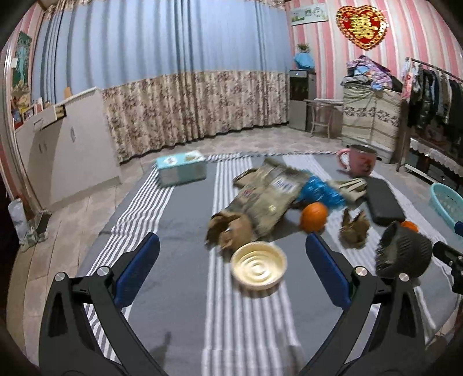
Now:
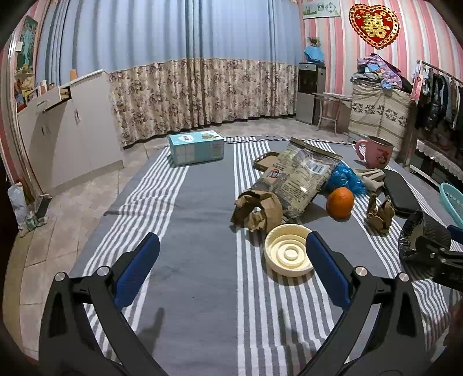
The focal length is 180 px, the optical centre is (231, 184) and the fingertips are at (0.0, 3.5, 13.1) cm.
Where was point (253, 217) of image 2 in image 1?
[223, 237]
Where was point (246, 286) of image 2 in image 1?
[214, 297]
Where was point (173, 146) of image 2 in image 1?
[158, 169]
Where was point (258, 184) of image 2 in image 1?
[233, 204]
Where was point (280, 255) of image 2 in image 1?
[247, 270]
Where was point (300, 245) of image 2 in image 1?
[267, 261]
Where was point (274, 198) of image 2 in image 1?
[242, 218]
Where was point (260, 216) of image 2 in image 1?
[229, 235]
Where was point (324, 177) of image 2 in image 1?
[293, 195]
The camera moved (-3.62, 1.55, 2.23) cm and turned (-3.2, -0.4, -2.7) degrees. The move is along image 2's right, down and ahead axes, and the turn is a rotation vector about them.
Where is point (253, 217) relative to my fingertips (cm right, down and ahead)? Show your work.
Match in image 1: (223, 237)
Lens distortion: small
Without the rotation = (223, 237) rotated by (3.2, 0.4, 2.7) degrees = (222, 226)
Disparity in x = 222 - 253 = -31 px
Pixels from centre = 222 - 231 = -9 px
Depth = (focal length * move right - pixels from centre * move ahead) / disparity = (180 * (-3.62) - (-9) * 2.23) / (-31) = (-651.6 - (-20.07)) / (-31) = -631.53 / (-31) = 20.4 cm
Right of the camera ~ 2.5 cm
Down from the camera ~ 3.9 cm
From the fingertips = (right, down, depth) - fingertips = (2.5, 3.9, 20.4) - (0.0, 3.5, 13.1) = (2.5, 0.4, 7.3) cm
Is that point where the fingertips would close? no
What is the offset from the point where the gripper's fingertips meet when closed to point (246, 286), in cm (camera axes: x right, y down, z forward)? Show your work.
Match in image 1: (214, 297)
Lens distortion: too large to triangulate
Depth by eye ~ 14.8 cm
Right of the camera ~ 1.3 cm
Down from the camera ~ 9.6 cm
From the fingertips = (right, down, depth) - fingertips = (1.3, 9.6, 14.8) - (0.0, 3.5, 13.1) = (1.3, 6.1, 1.7) cm
Is that point where the fingertips would close? no
